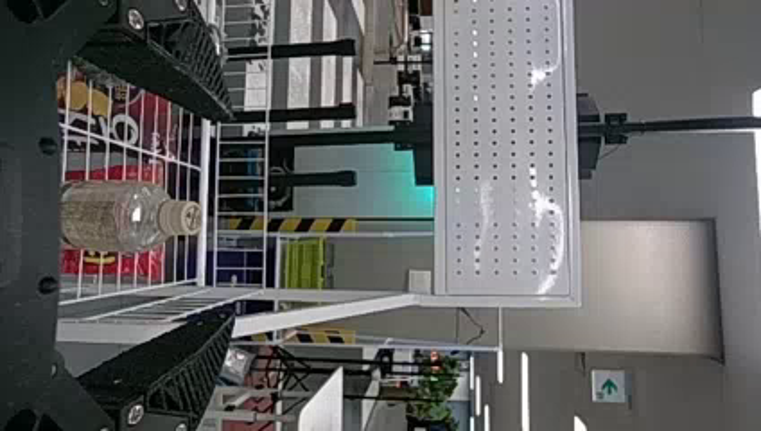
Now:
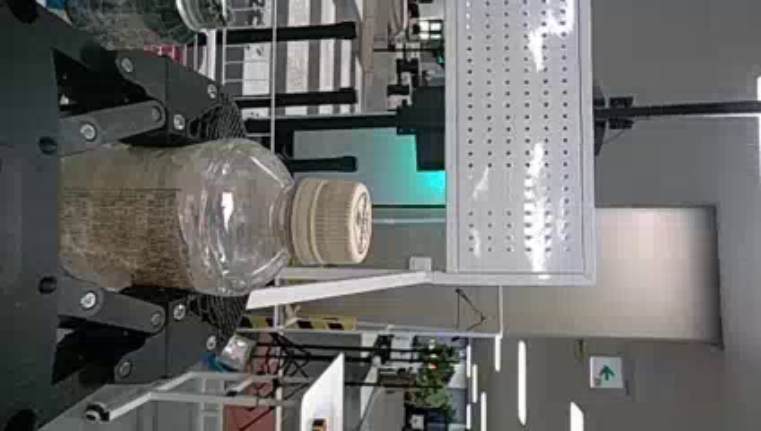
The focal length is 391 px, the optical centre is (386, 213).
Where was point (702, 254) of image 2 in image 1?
[702, 267]
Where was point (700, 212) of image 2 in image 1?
[700, 226]
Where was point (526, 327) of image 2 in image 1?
[525, 341]
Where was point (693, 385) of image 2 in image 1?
[696, 400]
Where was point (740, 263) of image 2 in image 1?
[740, 276]
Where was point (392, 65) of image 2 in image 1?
[393, 77]
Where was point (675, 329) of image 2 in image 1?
[675, 343]
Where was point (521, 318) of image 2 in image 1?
[520, 333]
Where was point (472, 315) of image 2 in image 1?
[472, 329]
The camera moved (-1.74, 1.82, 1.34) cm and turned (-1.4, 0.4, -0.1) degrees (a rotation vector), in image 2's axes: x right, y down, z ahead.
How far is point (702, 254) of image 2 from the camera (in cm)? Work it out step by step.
Same point in image 1: (702, 267)
Lens distortion: small
With the camera's turn undone = (702, 267) rotated by (1.4, -0.4, 0.1) degrees = (696, 258)
Disparity in x = 696 - 702 = -6 px, too small to triangulate
Depth by eye ~ 194.6 cm
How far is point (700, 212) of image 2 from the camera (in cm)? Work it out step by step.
Same point in image 1: (700, 226)
Lens distortion: small
With the camera's turn undone = (700, 226) rotated by (1.4, -0.4, 0.1) degrees = (695, 217)
Disparity in x = 695 - 700 = -5 px, too small to triangulate
Depth by eye ~ 197.2 cm
